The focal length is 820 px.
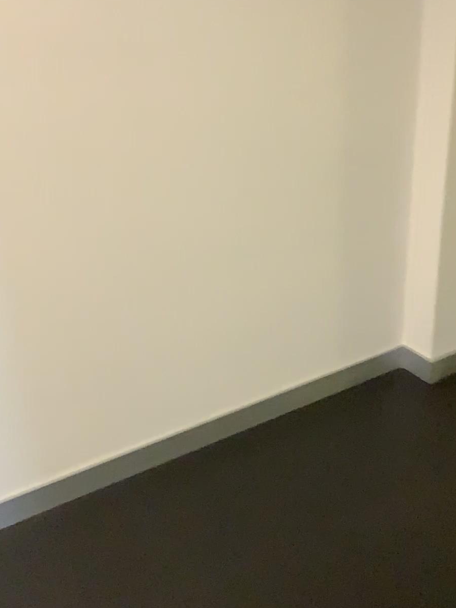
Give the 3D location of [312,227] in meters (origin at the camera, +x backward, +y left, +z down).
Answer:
(-2.28, -0.24, -0.21)

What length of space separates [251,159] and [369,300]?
0.67 metres

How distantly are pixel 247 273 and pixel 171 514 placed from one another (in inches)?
26.2

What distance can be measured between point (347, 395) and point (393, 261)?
0.44 metres

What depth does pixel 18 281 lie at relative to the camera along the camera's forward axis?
6.16 ft

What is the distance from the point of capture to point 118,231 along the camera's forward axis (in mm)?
1965

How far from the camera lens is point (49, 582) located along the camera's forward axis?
190 centimetres

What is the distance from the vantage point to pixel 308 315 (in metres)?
2.40

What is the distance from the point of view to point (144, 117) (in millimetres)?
1888

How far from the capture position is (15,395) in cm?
198

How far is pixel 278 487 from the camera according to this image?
2.17 metres

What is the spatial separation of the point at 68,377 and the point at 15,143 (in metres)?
0.59

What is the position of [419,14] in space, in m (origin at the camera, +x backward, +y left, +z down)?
(-2.14, -0.50, -0.76)

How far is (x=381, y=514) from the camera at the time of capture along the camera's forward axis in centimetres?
205

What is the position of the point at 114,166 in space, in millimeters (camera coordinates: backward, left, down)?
(-1896, 261, -315)

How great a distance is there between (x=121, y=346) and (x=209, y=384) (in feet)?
1.05

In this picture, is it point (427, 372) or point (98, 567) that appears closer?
point (98, 567)

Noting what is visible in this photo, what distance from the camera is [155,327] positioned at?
2123 mm

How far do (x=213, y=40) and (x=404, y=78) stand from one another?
0.61 m
